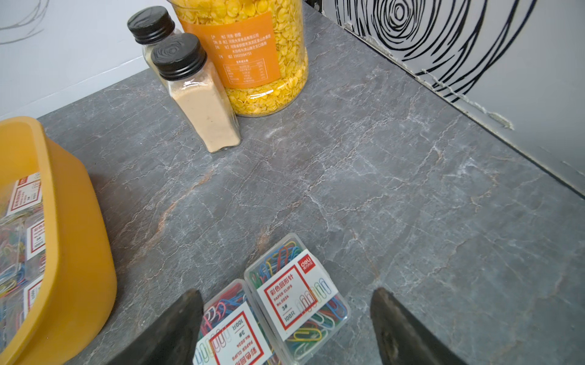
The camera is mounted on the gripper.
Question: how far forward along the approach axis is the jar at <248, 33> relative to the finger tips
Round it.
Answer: Approximately 16 cm

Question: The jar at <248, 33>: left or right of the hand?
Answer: Left

